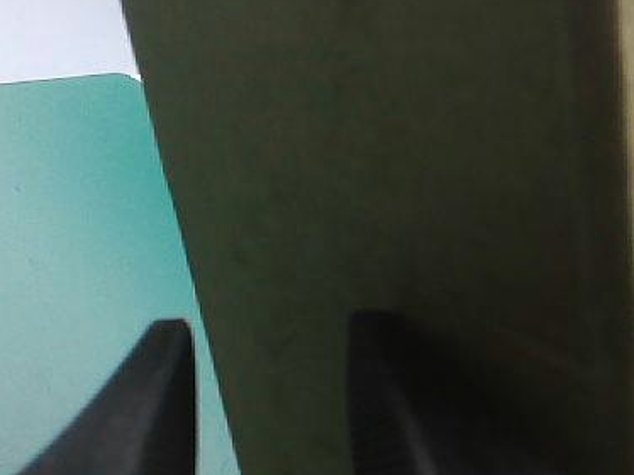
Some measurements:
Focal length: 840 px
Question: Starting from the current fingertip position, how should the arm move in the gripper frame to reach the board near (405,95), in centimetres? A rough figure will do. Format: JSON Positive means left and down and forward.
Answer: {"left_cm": -2, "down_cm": -4, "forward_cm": -1}

